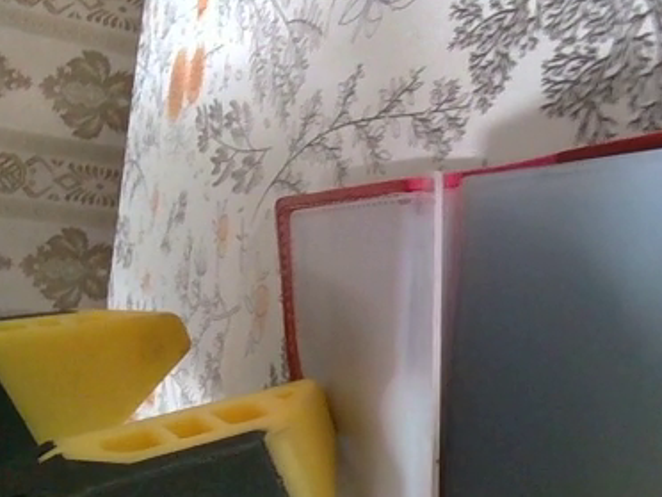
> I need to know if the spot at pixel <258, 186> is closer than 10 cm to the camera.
Nope.
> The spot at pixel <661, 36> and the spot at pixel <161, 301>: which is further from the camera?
The spot at pixel <161, 301>.
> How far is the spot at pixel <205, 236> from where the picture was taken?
About 31.2 cm.
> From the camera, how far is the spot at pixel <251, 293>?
About 25.2 cm.
